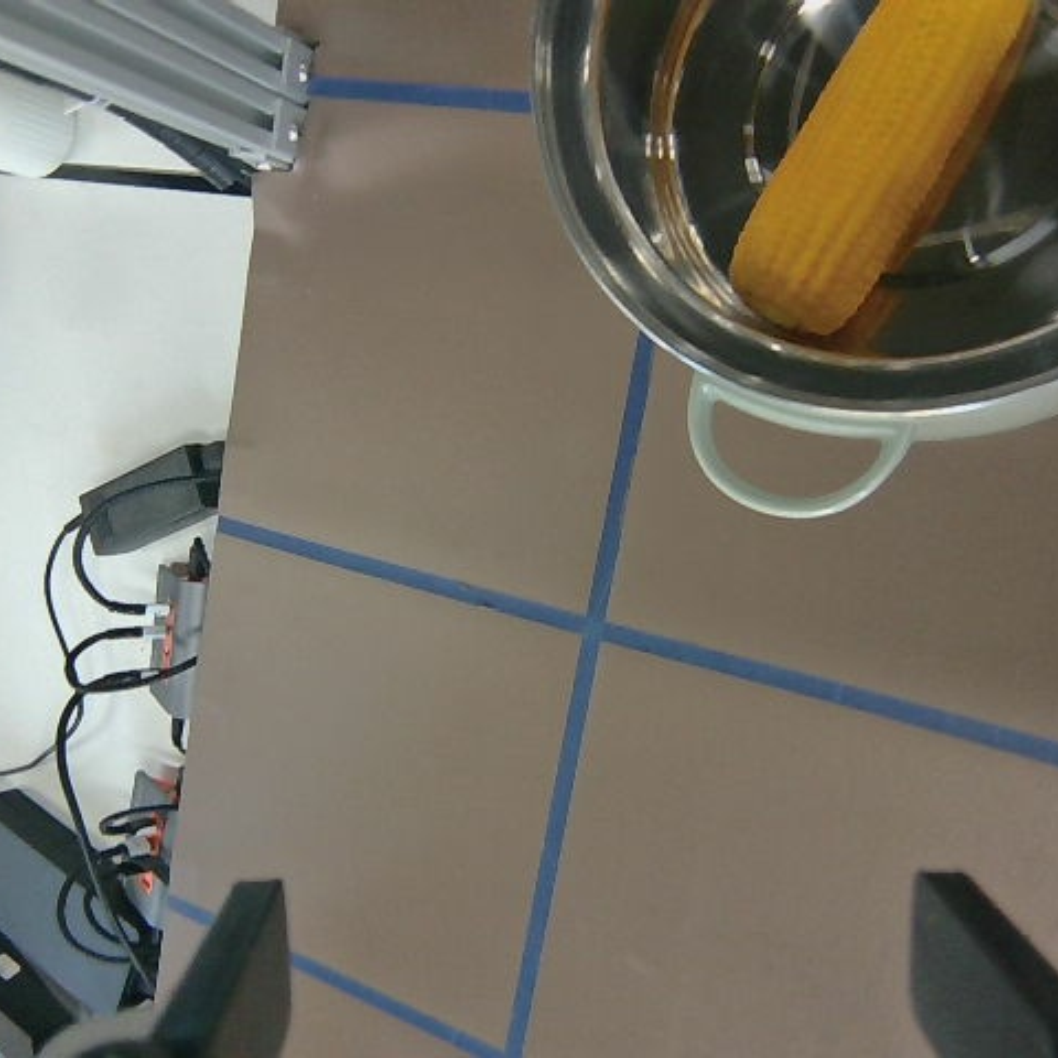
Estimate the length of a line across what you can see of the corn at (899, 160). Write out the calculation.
True size ~ 5.8 cm
Endpoints: (815, 110), (951, 191)
Apparent size = sqrt((951 - 815)**2 + (191 - 110)**2) = 158 px
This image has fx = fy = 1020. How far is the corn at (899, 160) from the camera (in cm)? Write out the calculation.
Depth = focal length * true size / apparent size = 1020 * 5.8 / 158 = 37.4 cm
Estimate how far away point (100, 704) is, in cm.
73.1
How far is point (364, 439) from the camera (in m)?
0.544
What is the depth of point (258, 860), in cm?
59.3
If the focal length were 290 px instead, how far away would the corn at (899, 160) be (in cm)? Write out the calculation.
Depth = focal length * true size / apparent size = 290 * 5.8 / 158 = 10.6 cm
